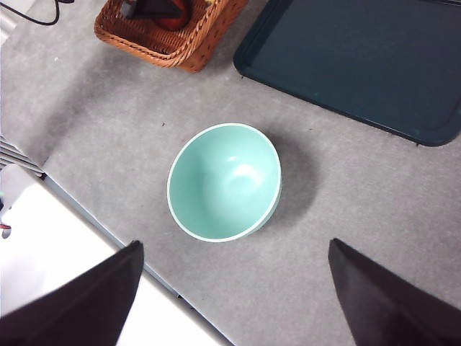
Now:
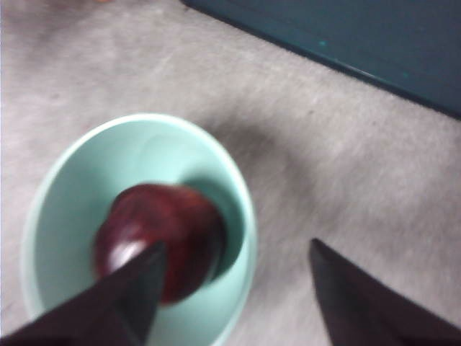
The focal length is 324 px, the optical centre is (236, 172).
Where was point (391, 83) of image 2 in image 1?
[350, 113]
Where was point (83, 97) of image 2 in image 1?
[181, 124]
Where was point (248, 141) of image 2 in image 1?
[276, 144]
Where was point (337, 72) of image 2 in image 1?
[324, 109]
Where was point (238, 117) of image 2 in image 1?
[271, 132]
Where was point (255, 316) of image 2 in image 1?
[279, 234]
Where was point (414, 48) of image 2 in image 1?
[362, 96]
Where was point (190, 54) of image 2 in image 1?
[244, 100]
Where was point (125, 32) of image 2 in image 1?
[207, 89]
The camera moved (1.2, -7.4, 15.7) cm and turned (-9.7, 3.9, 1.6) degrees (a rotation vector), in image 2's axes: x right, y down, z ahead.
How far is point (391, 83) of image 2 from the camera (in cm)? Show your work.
Match in image 1: (350, 113)
Lens distortion: small
Corrected for the turn = (350, 113) rotated by (9.7, -3.9, -1.6) degrees = (328, 53)
Disparity in x = 328 - 391 = -63 px
Pixels from centre = 328 - 236 = 92 px
Depth = (focal length × move right - pixels from centre × move ahead) / disparity = (324 × 1.2 - 92 × 15.7) / (-63) = (388.8 - 1444.4) / (-63) = -1055.6 / (-63) = 16.8 cm
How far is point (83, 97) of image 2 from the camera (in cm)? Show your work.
Match in image 1: (181, 124)
Lens distortion: small
Corrected for the turn = (181, 124) rotated by (9.7, -3.9, -1.6) degrees = (153, 67)
Disparity in x = 153 - 83 = 70 px
Pixels from centre = 153 - 236 = -83 px
Depth = (focal length × move right - pixels from centre × move ahead) / disparity = (324 × 1.2 - (-83) × 15.7) / 70 = (388.8 - (-1303.1)) / 70 = 1691.9 / 70 = 24.2 cm
